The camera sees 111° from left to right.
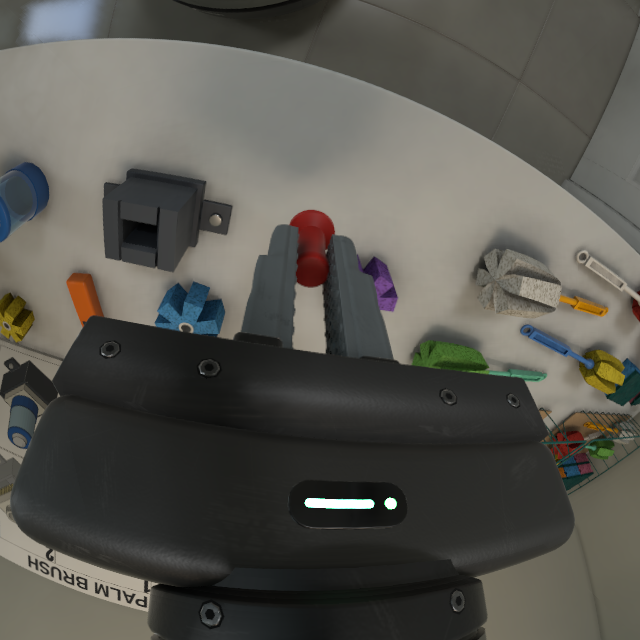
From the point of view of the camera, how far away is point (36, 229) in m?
0.21

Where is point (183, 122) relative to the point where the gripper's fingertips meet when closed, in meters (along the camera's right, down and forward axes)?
(-0.085, -0.097, 0.028)

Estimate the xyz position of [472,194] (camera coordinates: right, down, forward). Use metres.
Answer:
(0.113, -0.093, 0.216)

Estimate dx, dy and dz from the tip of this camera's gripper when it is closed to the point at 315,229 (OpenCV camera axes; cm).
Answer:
(0.2, -1.0, 0.2)

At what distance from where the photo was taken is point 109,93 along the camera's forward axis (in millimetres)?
154

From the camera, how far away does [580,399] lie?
1.416ft

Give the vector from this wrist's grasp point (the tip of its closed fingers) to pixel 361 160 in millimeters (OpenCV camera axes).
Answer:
(32, -73, 53)

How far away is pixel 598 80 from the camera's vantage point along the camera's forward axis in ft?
2.04

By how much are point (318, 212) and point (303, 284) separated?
0.136ft

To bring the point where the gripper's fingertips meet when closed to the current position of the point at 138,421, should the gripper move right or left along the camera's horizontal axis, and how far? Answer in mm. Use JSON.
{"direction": "left", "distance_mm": 25}

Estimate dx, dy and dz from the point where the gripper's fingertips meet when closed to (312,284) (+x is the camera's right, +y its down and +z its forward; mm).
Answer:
(1, 18, -12)

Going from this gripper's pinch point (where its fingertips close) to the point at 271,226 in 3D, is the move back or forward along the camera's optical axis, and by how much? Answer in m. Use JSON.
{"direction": "forward", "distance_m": 0.084}

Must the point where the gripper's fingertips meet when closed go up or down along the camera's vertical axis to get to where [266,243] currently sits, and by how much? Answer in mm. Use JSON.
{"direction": "up", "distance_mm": 25}

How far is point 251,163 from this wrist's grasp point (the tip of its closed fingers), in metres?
0.10

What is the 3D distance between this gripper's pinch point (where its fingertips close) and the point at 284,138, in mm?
96

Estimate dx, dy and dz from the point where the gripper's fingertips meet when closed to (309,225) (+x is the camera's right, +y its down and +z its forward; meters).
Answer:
(-0.001, -0.012, 0.004)

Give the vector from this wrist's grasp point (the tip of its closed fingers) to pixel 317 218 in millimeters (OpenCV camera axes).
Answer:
(3, -16, 4)

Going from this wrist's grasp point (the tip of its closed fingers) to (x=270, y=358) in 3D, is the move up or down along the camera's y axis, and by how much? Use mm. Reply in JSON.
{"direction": "down", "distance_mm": 40}
